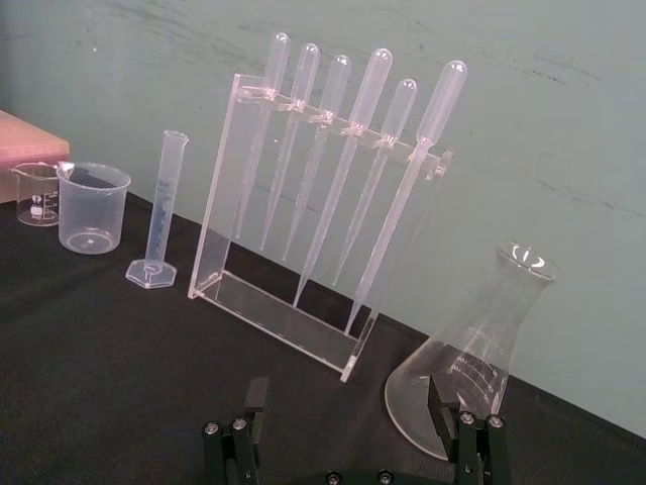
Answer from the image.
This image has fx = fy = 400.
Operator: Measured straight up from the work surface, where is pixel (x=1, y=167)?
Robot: Its height is 4.1 centimeters.
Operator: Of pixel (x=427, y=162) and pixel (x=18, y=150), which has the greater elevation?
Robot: Pixel (x=427, y=162) is higher.
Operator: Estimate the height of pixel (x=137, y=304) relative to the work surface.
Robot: Its height is 0.0 centimeters.
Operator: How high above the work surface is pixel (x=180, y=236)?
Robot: Its height is 0.0 centimeters.
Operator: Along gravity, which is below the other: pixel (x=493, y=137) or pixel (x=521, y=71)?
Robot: It's pixel (x=493, y=137).
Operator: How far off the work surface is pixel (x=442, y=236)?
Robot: Its height is 2.4 centimeters.
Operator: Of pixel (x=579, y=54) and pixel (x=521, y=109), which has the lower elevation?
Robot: Pixel (x=521, y=109) is lower.
